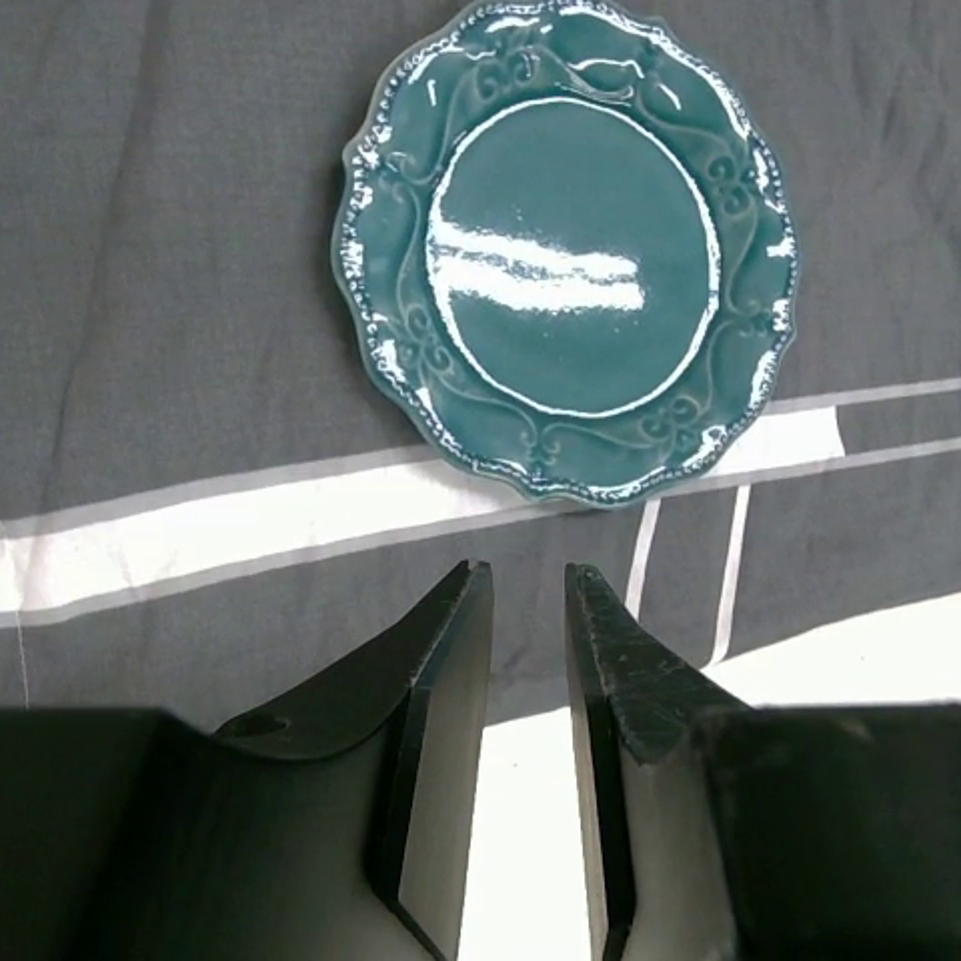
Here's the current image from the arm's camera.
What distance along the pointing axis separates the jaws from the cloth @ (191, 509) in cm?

roughly 8.9 centimetres

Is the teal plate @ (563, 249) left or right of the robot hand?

right

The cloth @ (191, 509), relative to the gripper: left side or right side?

left

